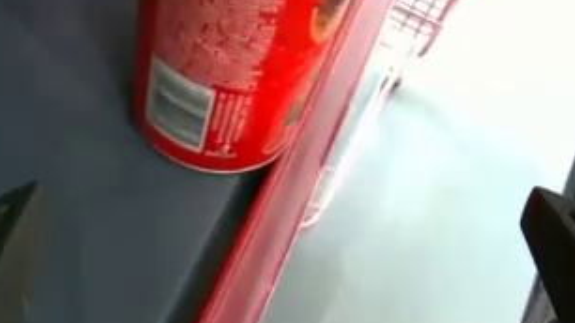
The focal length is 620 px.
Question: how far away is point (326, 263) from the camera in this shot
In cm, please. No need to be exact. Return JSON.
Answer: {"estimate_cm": 128}

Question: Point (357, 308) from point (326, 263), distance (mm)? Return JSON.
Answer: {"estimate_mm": 115}

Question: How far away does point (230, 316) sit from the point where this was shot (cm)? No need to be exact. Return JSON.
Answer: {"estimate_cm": 21}

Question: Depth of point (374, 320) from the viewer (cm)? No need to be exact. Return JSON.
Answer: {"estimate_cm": 123}

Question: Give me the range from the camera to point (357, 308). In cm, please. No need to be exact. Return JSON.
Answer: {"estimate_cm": 124}

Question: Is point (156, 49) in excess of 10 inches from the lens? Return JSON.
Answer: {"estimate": false}

